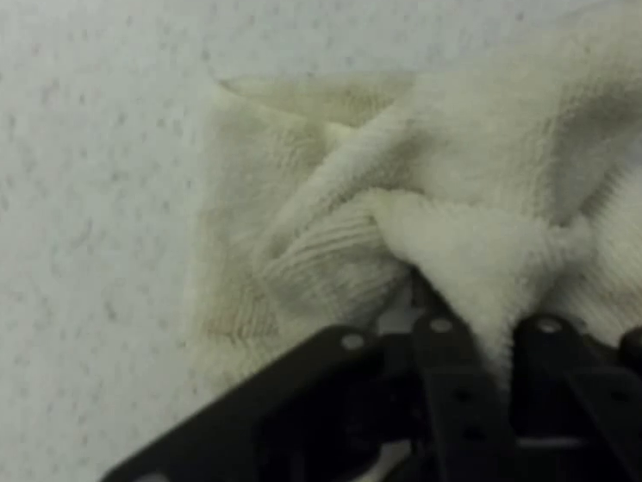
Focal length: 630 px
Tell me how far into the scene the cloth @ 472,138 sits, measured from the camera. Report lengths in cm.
13.5cm.
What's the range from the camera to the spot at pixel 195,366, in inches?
7.1in.
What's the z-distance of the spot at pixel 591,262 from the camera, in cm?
14.3cm.
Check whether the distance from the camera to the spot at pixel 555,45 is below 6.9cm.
No.
